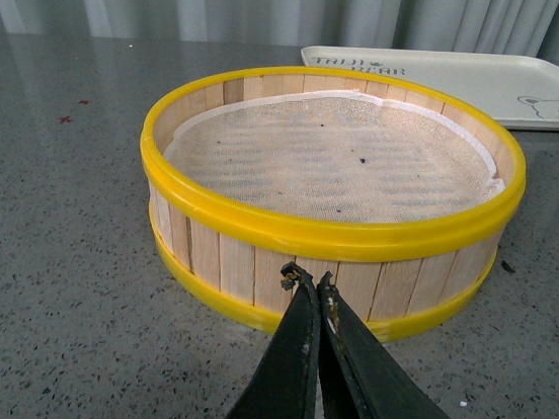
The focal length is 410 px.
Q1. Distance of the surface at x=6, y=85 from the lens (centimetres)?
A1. 45.2 centimetres

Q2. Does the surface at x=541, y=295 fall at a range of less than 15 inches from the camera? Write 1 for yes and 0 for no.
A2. 1

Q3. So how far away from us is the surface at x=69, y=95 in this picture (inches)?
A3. 17.1 inches

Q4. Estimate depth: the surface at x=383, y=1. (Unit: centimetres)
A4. 63.9 centimetres

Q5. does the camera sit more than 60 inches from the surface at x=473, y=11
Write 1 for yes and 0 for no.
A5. 0

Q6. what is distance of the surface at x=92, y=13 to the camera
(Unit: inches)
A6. 25.3 inches

